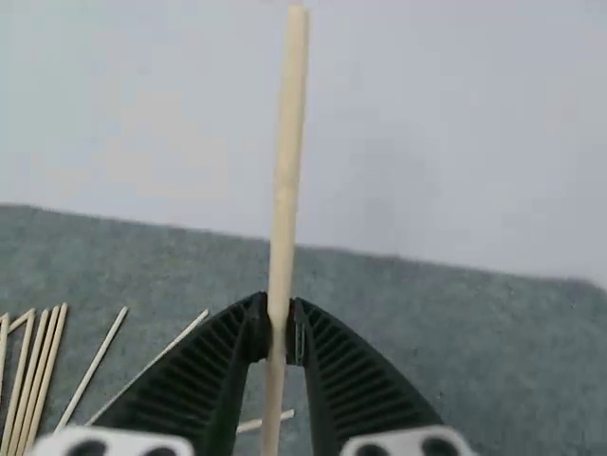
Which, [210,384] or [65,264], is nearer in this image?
[210,384]

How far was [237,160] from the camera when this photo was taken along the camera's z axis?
0.529 m

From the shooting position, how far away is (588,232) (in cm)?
55.9

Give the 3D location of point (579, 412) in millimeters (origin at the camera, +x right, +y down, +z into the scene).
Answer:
(283, 190, 435)

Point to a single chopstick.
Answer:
[285,180]

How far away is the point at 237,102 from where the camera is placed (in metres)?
0.477

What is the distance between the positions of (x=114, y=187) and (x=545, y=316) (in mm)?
564

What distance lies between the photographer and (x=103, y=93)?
481 millimetres

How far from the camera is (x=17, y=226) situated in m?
0.552

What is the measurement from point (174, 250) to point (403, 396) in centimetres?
49.0

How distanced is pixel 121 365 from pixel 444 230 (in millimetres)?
419

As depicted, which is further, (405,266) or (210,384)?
(405,266)

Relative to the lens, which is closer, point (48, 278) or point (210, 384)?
point (210, 384)

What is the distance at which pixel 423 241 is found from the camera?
1.946ft

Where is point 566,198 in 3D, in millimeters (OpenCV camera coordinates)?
(325, -33, 527)

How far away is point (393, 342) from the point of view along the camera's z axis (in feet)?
1.555

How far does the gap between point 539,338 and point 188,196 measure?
1.506ft

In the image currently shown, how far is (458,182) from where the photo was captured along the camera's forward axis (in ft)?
1.724
